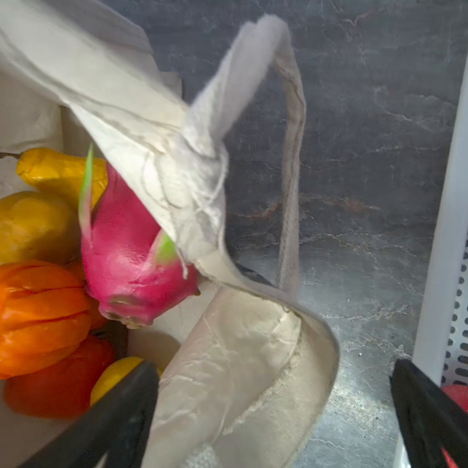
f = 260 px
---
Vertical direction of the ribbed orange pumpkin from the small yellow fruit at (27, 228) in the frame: down
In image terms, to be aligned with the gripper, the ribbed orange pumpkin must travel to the right.
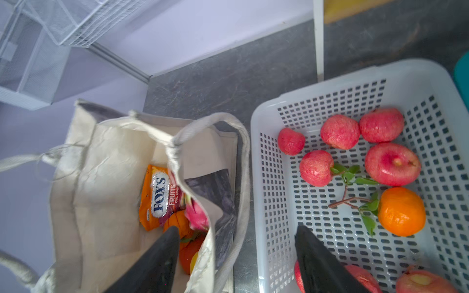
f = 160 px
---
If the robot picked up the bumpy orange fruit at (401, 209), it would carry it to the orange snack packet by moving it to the left in the frame.
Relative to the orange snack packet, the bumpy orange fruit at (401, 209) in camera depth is closer.
